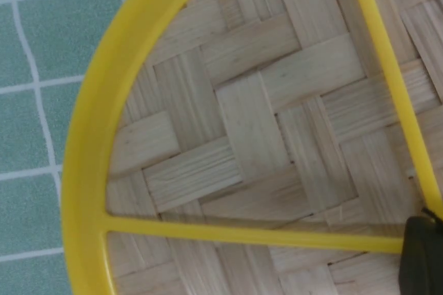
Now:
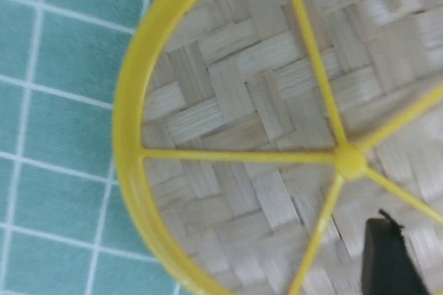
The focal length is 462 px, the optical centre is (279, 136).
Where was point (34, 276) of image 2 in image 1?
out of view
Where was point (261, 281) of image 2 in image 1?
out of view
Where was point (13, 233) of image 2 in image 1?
out of view
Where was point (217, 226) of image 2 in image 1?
out of view
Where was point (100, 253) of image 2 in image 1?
out of view
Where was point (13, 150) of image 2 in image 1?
out of view
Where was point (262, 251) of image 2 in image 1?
out of view
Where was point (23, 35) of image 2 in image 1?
out of view
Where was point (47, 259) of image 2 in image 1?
out of view
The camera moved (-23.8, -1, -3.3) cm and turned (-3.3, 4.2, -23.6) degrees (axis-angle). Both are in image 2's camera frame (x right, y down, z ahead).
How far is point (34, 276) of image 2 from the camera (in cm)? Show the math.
In image 1: out of view, so can't triangulate
Estimated depth ≈ 25.4 cm
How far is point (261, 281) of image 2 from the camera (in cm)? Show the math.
In image 1: out of view, so can't triangulate
Estimated depth ≈ 25.2 cm
